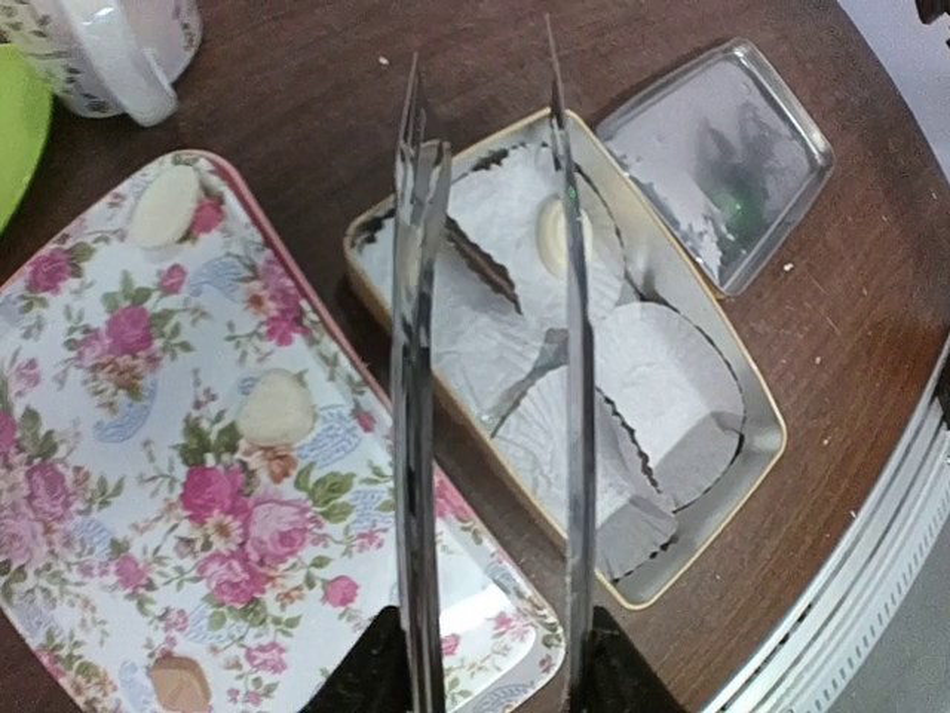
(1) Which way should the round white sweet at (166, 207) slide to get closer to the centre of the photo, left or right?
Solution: right
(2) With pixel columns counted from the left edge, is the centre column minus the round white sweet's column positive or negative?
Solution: positive
